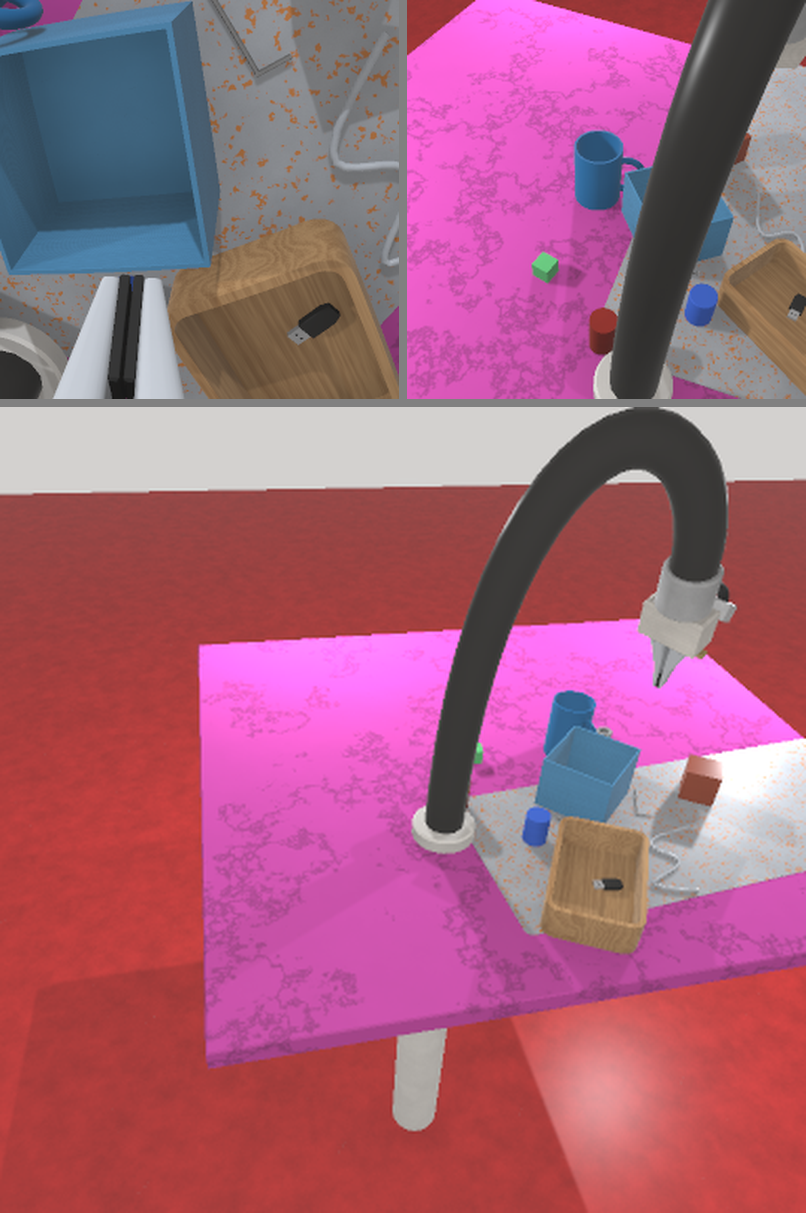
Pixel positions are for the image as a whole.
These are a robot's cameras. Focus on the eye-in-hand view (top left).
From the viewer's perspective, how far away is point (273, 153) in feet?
1.015

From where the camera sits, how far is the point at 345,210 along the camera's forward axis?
32.2cm

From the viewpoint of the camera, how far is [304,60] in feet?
0.926

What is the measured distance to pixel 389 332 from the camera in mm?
366

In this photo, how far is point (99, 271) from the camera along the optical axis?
10.18 inches

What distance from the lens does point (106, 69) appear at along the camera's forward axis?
292 mm

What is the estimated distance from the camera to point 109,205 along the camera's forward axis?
32.1 centimetres
